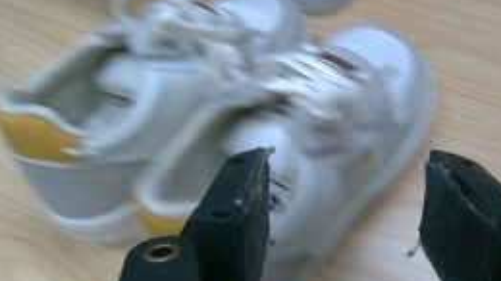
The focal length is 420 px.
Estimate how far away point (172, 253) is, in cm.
7.0
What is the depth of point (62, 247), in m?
0.19
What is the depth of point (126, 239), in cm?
18.6
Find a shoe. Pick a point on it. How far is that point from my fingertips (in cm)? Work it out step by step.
Where the fingertips would meet: at (346, 193), depth ≈ 11.2 cm
Shoe: at (116, 97), depth ≈ 19.3 cm
Ahead = object depth - fingertip depth = 19.3 - 11.2 = 8.1 cm
Right of the fingertips ≈ -10.0 cm
Down from the fingertips ≈ -4.0 cm
Total distance = sqrt(ahead^2 + right^2 + down^2) = sqrt(8.1^2 + (-10.0)^2 + (-4.0)^2) = 13.5 cm
